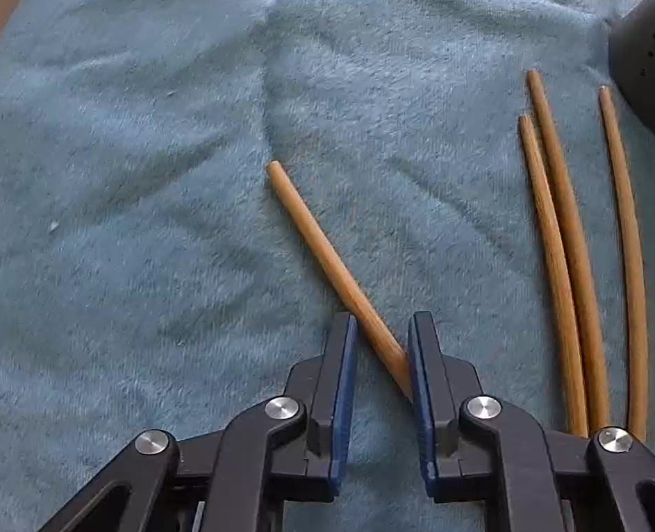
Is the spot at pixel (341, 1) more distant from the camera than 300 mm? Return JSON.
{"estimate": false}
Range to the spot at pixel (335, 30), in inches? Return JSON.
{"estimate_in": 5.8}
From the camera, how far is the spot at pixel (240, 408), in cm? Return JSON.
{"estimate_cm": 12.5}
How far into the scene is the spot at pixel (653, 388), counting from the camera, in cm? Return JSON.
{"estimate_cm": 13.3}
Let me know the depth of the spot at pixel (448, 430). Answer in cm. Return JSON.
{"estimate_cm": 7.4}
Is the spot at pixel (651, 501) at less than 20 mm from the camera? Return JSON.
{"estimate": false}
